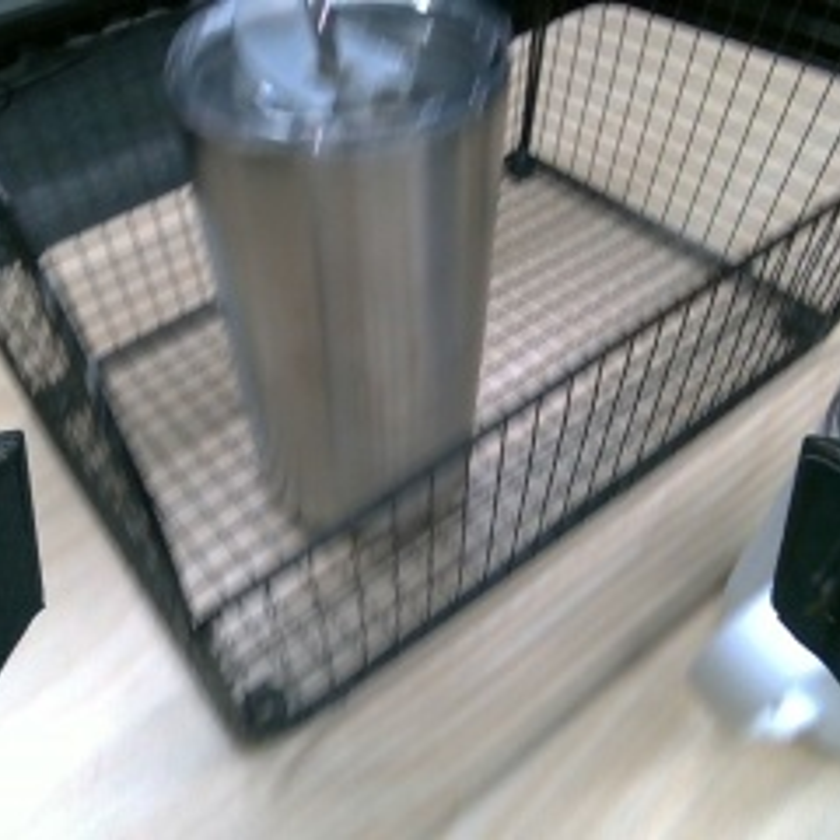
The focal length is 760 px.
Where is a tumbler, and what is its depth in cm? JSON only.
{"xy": [355, 264], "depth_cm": 19.5}
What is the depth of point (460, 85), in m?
0.180
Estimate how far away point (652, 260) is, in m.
0.398
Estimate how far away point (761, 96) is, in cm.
50.9
